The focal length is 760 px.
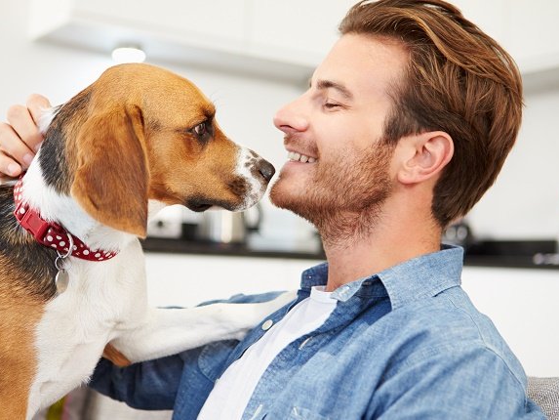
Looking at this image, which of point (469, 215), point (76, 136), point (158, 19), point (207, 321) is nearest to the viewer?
point (76, 136)

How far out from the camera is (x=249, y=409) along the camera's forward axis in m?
1.44

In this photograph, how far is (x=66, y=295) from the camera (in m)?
1.51

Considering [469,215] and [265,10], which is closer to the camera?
[265,10]

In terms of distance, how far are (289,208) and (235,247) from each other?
225 centimetres

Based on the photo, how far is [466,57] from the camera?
5.45 feet

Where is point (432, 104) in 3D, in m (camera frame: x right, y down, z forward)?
(0.33, -0.23, 1.66)

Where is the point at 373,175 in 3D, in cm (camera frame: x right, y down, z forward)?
(21, -8, 169)

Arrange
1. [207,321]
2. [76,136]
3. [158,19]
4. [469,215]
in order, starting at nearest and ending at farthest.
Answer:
[76,136] < [207,321] < [158,19] < [469,215]

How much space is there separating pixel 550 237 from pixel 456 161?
3.11 metres

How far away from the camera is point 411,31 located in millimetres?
1723

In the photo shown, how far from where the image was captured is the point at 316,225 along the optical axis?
5.72 ft

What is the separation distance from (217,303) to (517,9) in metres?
3.13

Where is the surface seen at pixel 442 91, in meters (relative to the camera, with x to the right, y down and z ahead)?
(0.35, -0.25, 1.65)

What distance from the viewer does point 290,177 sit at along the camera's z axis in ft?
5.63

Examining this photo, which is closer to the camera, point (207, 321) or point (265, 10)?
point (207, 321)

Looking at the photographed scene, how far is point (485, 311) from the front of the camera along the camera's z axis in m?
3.74

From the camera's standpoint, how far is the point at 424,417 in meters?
1.14

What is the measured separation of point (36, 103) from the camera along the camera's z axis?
1.78 metres

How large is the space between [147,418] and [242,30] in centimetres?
259

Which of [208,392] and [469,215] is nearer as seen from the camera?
[208,392]

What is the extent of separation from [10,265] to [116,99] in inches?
15.9

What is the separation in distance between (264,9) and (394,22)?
2.62 metres
